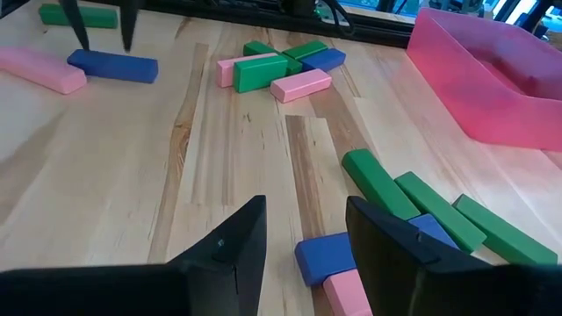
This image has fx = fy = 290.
Could you estimate how far the pink block seen at (x=344, y=290) is from the camera? Give it in centimeters. Answer in a sentence.
Looking through the camera, the pink block seen at (x=344, y=290) is about 16.2 centimeters away.
Which is closer to the end-of-arm tool, the green block seen at (x=520, y=249) or the small blue block seen at (x=322, y=253)? Answer in a sentence.
The hand is nearer to either the green block seen at (x=520, y=249) or the small blue block seen at (x=322, y=253), and that one is the small blue block.
How do I get my jaws over to the pink tray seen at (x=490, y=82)? Need all three directions. Give it in centimeters. Answer in a sentence.
Relative to the jaws and in their own frame, the pink tray is 20.2 centimeters right, 2.5 centimeters up and 21.2 centimeters forward.
Tell me how to nudge the arm so it's aiming right at the pink block seen at (x=344, y=290). Give it in centimeters. Answer in a sentence.
The planar move that aligns the end effector with the pink block seen at (x=344, y=290) is 2.2 centimeters right and 7.2 centimeters down.
